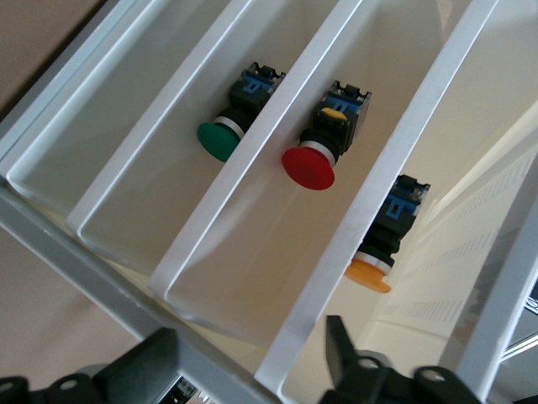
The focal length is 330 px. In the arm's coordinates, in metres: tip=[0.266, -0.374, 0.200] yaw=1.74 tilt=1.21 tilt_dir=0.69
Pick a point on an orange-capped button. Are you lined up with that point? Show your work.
Orange-capped button: pixel (382, 239)
Spot straight below the gripper: (111, 219)
Offset right in the picture ≈ 0.089 m
Offset up in the picture ≈ -0.010 m
Picture right, in the arm's axes = (cos(yaw), sin(yaw)) = (cos(1.74), sin(1.74)) = (-0.168, 0.986)
Picture up, in the arm's axes = (-sin(yaw), cos(yaw)) = (-0.986, -0.168)
Move = offset right × picture right + offset up × picture up = 0.089 × (-0.168, 0.986) + (-0.010) × (-0.986, -0.168) = (-0.005, 0.089) m
Goal = tip + move = (0.266, -0.374) + (-0.005, 0.089) = (0.261, -0.285) m
Distance to move = √((-0.005)² + 0.089²) = 0.089 m
Lined up (within 0.02 m)? 0.089 ≥ 0.02, so no
